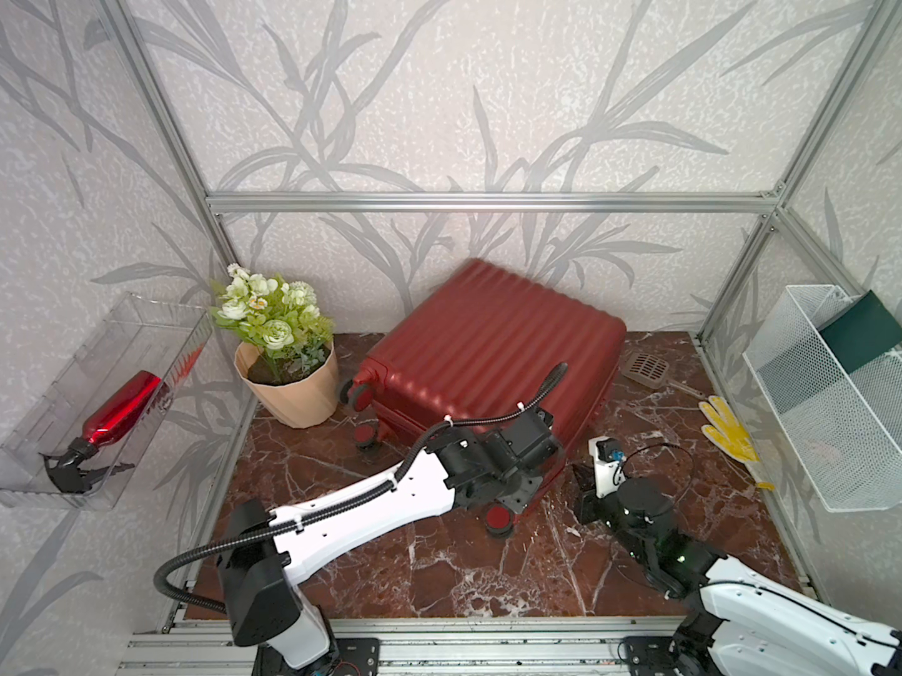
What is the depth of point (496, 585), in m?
0.83
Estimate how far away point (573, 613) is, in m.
0.80
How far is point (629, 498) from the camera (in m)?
0.63
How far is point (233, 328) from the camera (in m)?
0.85
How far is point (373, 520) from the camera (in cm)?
45.4
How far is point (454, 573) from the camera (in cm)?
84.5
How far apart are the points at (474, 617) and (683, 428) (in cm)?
62.3
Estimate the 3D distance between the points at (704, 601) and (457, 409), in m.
0.44
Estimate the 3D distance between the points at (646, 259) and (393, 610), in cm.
93.9
